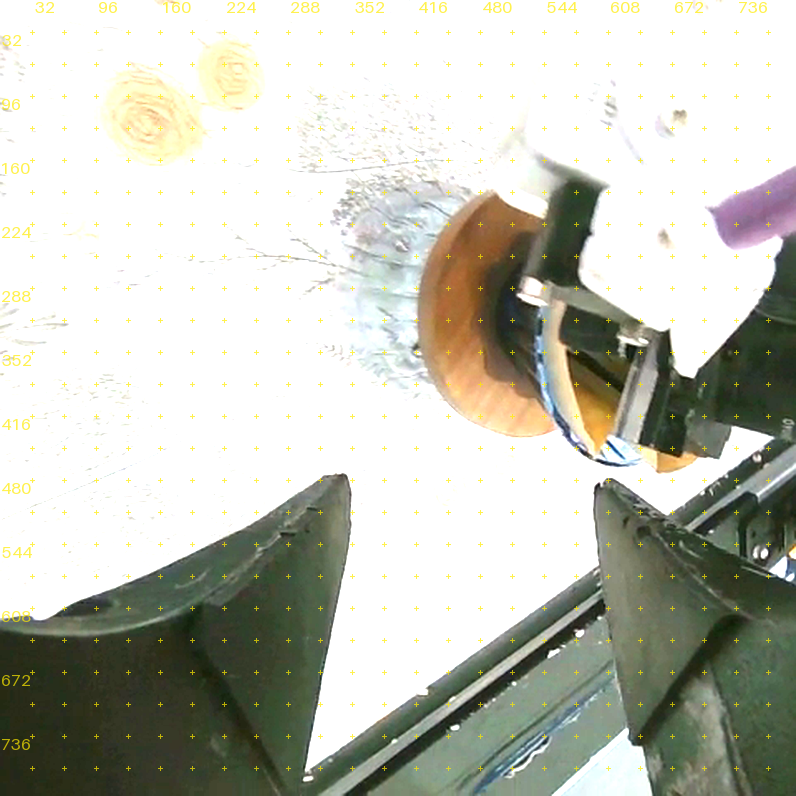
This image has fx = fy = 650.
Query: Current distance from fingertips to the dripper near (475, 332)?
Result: 99 mm
